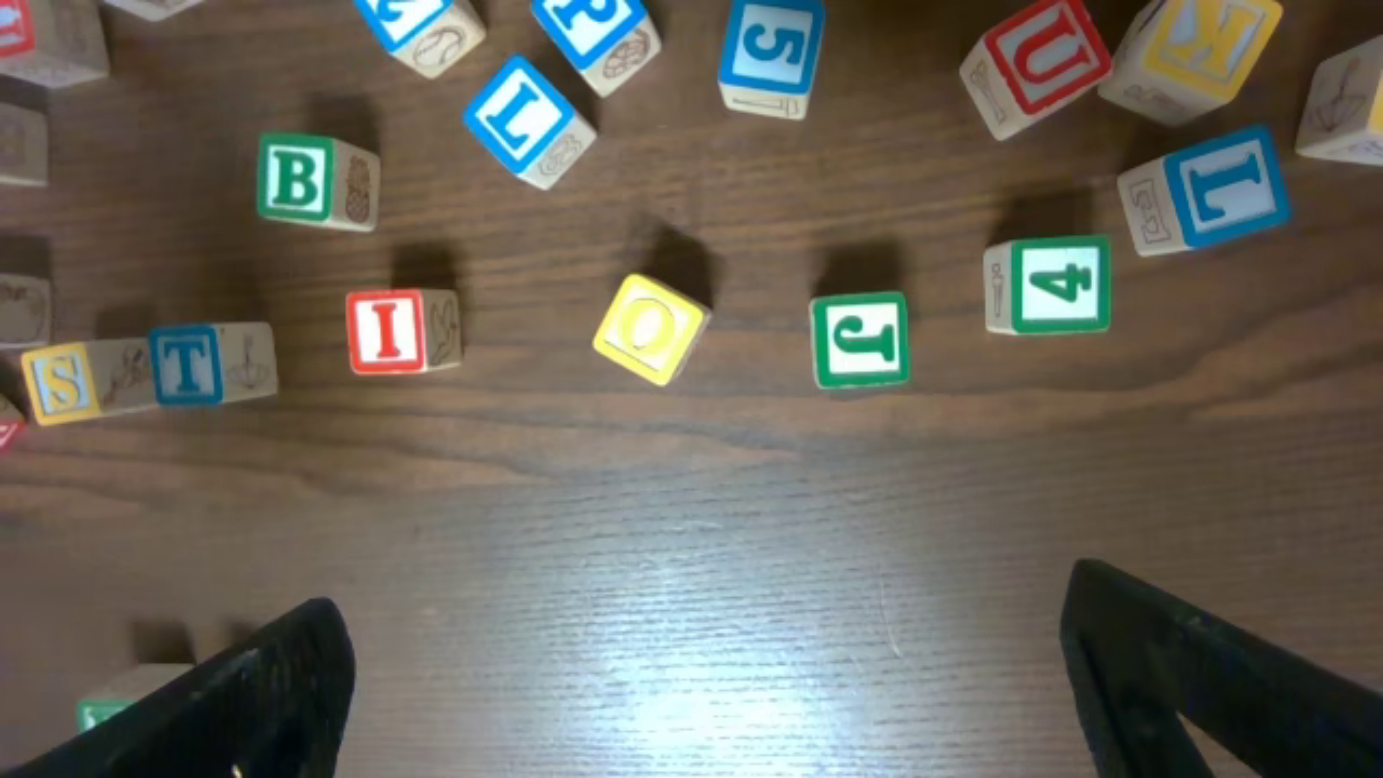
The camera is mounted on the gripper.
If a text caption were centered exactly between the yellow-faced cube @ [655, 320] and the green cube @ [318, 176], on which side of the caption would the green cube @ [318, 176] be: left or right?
Left
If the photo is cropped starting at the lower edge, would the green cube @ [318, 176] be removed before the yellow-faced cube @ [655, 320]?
No
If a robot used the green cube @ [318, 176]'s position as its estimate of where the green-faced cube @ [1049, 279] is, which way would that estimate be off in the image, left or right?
Left
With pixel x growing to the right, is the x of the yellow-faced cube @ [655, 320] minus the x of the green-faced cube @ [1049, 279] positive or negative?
Negative
